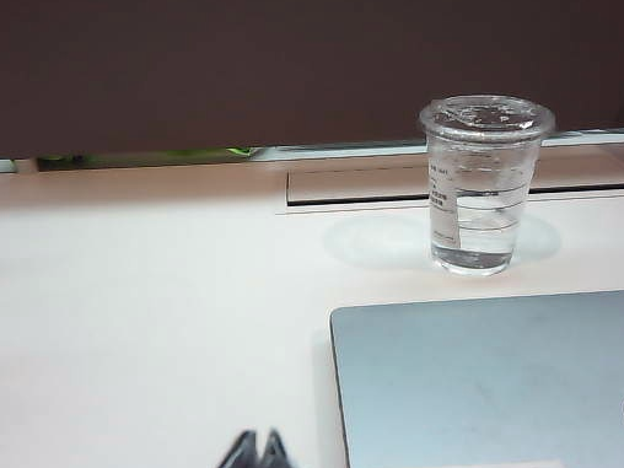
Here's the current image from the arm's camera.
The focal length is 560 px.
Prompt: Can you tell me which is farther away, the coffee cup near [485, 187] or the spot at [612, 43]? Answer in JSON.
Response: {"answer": "spot at [612, 43]"}

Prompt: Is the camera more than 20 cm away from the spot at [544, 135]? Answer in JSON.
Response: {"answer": true}

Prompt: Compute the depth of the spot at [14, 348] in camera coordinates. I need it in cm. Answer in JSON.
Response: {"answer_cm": 38.1}

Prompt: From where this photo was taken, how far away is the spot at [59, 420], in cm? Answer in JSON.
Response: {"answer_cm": 32.1}

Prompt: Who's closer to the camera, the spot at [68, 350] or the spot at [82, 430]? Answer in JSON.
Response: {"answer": "spot at [82, 430]"}

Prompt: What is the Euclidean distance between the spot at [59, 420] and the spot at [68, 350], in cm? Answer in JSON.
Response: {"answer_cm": 6.6}

